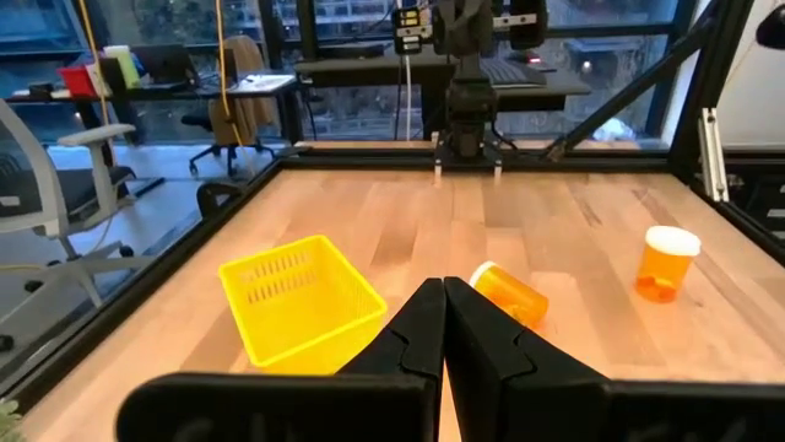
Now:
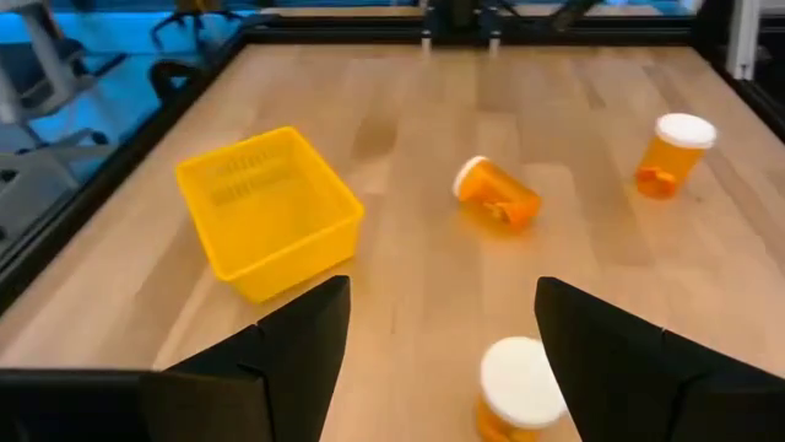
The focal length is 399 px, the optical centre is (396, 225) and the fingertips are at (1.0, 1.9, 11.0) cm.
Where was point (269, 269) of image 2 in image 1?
[301, 356]
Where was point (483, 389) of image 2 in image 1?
out of view
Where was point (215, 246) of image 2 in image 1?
[251, 336]
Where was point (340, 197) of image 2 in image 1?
[366, 295]
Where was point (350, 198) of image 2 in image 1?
[375, 296]
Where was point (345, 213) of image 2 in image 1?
[370, 308]
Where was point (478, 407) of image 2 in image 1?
out of view
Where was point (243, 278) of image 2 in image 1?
[277, 363]
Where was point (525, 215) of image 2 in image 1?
[535, 316]
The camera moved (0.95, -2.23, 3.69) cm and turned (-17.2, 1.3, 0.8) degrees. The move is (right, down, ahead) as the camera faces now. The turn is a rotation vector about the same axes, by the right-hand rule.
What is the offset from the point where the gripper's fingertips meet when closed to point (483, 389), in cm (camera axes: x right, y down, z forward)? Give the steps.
Same point in image 1: out of view, so can't triangulate
Depth: about 20.0 cm
Right of the camera = (x - centre x) * depth / focal length = (483 - 396) * 20.0 / 399 = 4.4 cm
Down from the camera = (y - centre y) * depth / focal length = (389 - 225) * 20.0 / 399 = 8.2 cm
From the fingertips = (right, down, depth) - fingertips = (4.4, 8.2, 20.0) - (1.0, 1.9, 11.0) = (3.4, 6.3, 9.0) cm
Would the fingertips close on that exact spot? no
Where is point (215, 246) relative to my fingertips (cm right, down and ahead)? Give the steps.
Same point in image 1: (251, 336)
Lens distortion: small
Without the rotation = (251, 336) rotated by (17.2, -1.3, -0.8) degrees = (247, 216)
Shift in x = 247 - 215 = 32 px
Pixels from centre = 247 - 396 = -149 px
Depth = (focal length * move right - pixels from centre * move ahead) / shift = (399 * 0.95 - (-149) * 3.69) / 32 = (379.05 - (-549.81)) / 32 = 928.86 / 32 = 29.0 cm
Right of the camera = (x - centre x) * depth / focal length = (215 - 396) * 29.0 / 399 = -13.2 cm
Down from the camera = (y - centre y) * depth / focal length = (246 - 225) * 29.0 / 399 = 1.5 cm
From the fingertips = (right, down, depth) - fingertips = (-13.2, 1.5, 29.0) - (1.0, 1.9, 11.0) = (-14.2, -0.4, 18.0) cm
Would the fingertips close on that exact spot? no
